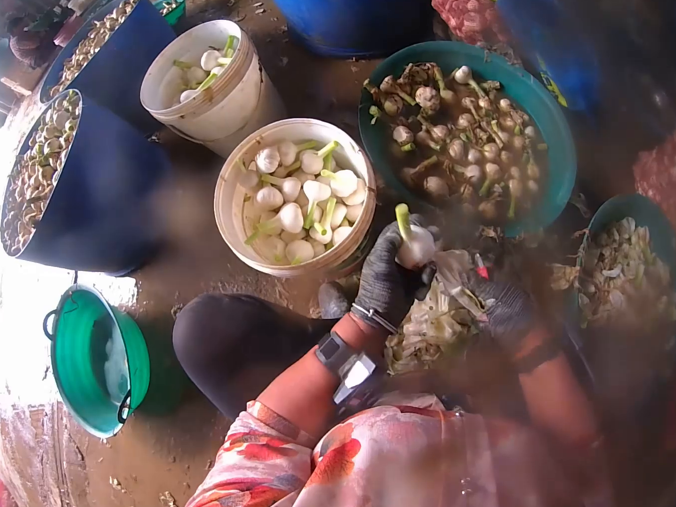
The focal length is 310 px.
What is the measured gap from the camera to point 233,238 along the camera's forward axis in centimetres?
53.7

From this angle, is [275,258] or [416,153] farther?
[416,153]

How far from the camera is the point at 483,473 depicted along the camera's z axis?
181 millimetres

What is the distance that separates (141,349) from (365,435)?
885 millimetres

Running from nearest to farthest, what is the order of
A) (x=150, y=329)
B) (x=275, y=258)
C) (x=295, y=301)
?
1. (x=275, y=258)
2. (x=295, y=301)
3. (x=150, y=329)

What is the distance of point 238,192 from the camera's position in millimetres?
612

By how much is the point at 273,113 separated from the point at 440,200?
500mm

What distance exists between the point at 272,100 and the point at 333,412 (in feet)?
2.52

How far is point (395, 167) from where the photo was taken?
692 mm

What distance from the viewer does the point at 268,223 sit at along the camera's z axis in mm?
606

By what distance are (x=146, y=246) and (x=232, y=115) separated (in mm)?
554

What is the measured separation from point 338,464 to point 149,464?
43.64 inches

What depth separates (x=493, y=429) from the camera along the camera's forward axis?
9.27 inches

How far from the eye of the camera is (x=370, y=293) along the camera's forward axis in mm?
350

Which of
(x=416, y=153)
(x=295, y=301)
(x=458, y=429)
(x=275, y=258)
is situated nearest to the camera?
(x=458, y=429)

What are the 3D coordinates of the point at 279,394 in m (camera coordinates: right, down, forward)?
(-0.064, 0.166, 0.329)

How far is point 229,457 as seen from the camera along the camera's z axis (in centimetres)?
25.0

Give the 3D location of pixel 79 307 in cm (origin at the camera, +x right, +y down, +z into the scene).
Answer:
(-98.0, 20.8, 85.0)

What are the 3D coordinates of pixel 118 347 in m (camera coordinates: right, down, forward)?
(-0.803, 0.355, 0.888)

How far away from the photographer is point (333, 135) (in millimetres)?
541

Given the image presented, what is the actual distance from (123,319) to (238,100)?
29.18 inches
